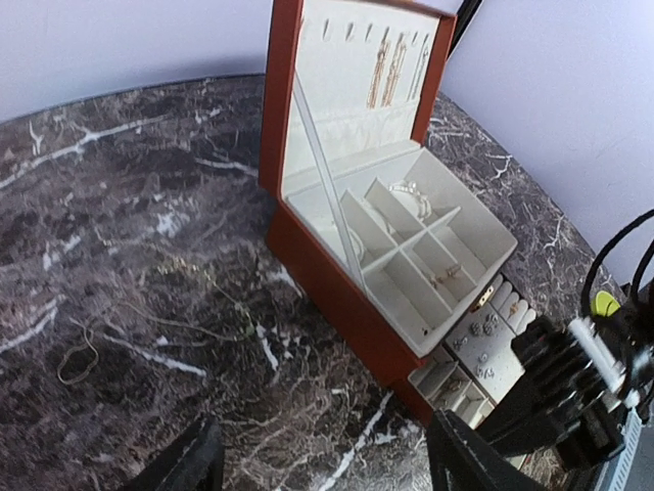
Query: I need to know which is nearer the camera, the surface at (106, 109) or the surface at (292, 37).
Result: the surface at (292, 37)
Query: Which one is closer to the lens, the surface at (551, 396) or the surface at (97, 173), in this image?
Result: the surface at (551, 396)
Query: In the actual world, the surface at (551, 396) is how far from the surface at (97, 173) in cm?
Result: 41.4 cm
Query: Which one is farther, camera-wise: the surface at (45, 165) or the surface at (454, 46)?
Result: the surface at (454, 46)
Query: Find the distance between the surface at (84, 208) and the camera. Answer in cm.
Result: 27.9 cm
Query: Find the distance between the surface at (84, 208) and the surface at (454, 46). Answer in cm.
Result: 88.2 cm
